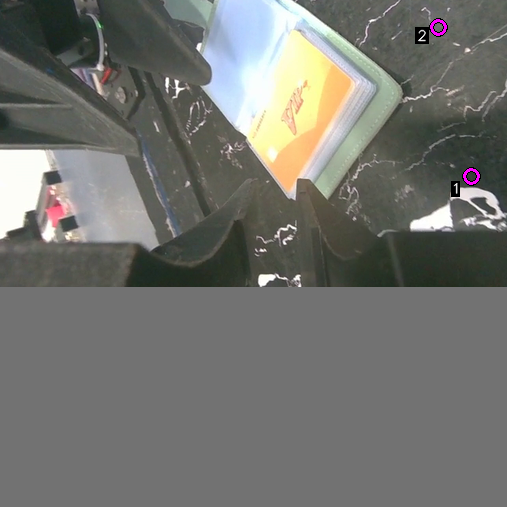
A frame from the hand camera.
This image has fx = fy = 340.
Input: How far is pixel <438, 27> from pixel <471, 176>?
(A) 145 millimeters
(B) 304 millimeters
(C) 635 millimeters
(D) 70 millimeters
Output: D
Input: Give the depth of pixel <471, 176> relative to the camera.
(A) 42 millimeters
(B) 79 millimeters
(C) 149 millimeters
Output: C
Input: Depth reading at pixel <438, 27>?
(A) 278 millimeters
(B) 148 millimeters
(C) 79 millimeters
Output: B
